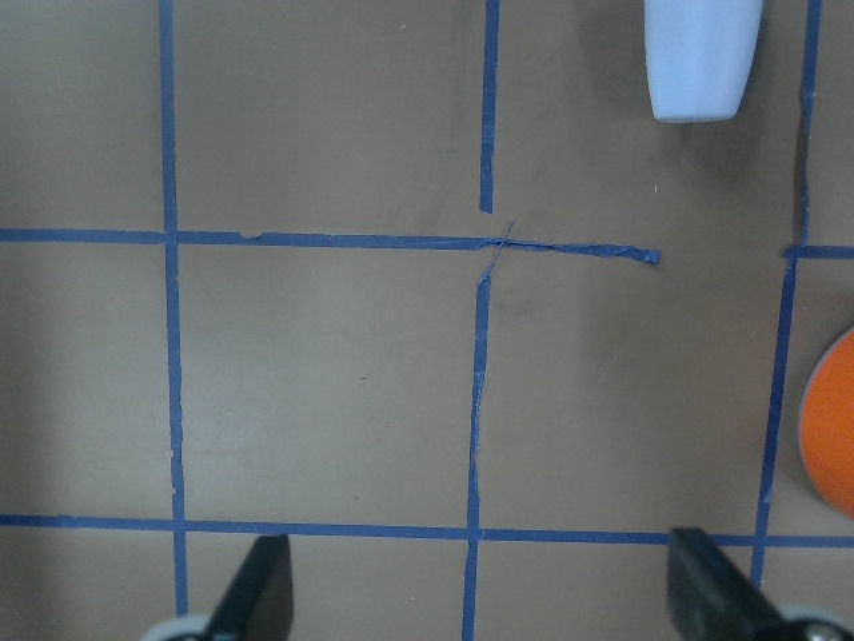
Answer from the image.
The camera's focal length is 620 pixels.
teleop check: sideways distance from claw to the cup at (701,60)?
6.4 in right
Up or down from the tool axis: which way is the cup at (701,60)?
up
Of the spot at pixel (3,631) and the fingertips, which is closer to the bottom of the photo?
the spot at pixel (3,631)
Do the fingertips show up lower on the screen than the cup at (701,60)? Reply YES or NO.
YES
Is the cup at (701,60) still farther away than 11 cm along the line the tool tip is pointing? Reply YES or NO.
YES
